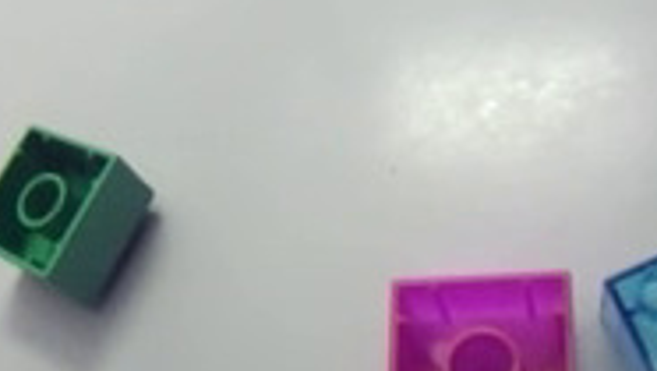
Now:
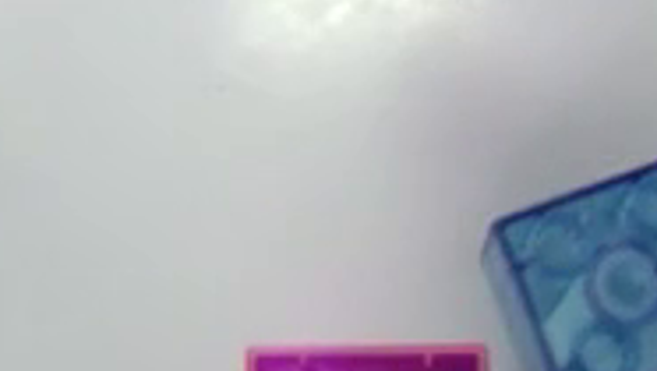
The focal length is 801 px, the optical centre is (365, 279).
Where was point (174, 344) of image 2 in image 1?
out of view
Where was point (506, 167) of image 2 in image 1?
[618, 235]
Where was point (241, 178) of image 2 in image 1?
[408, 244]
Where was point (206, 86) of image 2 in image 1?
[378, 169]
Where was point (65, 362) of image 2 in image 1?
out of view
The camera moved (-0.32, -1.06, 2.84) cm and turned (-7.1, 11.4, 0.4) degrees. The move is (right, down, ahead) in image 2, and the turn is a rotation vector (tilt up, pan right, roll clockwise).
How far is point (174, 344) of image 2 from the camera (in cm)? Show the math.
Match in image 1: out of view, so can't triangulate
Depth by eye ≈ 13.1 cm
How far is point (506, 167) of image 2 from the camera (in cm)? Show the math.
Match in image 1: (618, 235)
Lens distortion: too large to triangulate
Depth by eye ≈ 13.5 cm
